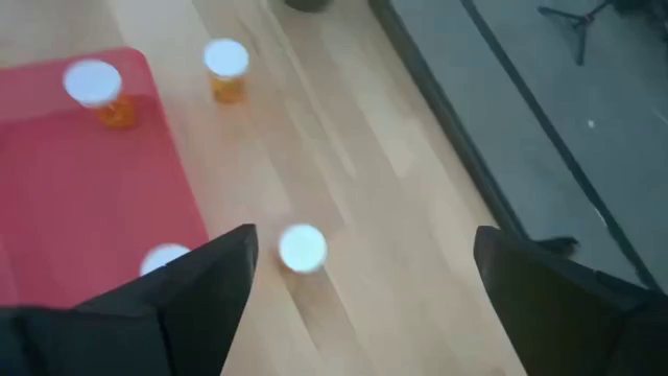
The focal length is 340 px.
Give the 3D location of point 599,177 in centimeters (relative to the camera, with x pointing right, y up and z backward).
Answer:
(133.9, 5.1, -168.2)

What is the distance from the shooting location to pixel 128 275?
1.116 ft

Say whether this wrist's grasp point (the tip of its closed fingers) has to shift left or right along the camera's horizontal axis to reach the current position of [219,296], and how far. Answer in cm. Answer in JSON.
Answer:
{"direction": "left", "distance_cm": 3.7}

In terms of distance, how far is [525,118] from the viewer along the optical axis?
5.472 ft

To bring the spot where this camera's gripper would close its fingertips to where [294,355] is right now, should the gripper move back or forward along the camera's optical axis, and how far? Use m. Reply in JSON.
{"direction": "forward", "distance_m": 0.249}

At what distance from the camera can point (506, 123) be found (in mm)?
1630

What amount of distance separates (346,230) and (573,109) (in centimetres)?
189.1

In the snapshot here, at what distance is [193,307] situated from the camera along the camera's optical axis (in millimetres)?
67

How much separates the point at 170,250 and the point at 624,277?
78.76 inches

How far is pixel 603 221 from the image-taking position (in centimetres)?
161.5

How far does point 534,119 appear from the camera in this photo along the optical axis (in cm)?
168.1

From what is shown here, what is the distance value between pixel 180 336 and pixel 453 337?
1.358ft

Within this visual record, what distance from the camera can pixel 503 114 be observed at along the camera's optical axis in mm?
1642

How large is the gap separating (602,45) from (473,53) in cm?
89.6

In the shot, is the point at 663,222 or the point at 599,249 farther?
the point at 663,222

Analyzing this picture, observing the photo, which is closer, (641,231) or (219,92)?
(219,92)

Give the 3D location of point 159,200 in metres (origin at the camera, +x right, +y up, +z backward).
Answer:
(-0.189, -0.014, -0.366)

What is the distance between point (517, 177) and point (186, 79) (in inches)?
61.14

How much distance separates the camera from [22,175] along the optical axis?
0.34m

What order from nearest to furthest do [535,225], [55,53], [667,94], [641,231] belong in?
[55,53], [535,225], [641,231], [667,94]

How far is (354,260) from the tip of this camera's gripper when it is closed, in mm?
300

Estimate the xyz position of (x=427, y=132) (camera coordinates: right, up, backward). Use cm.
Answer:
(13.2, 7.7, -47.4)

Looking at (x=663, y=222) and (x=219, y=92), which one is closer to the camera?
(x=219, y=92)

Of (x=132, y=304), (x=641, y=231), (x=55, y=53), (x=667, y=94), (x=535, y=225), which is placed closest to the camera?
(x=132, y=304)

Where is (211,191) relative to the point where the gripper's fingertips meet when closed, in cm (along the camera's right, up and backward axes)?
(-14.8, 1.4, -27.2)

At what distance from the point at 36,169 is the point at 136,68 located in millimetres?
152

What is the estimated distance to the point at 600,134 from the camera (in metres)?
1.76
